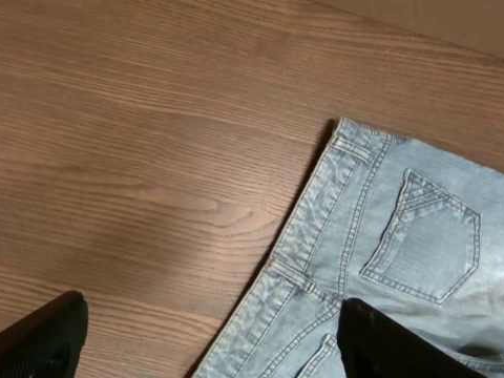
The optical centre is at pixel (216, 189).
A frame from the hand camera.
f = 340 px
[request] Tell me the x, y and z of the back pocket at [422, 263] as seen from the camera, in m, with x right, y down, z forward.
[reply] 0.239, 0.085, 0.391
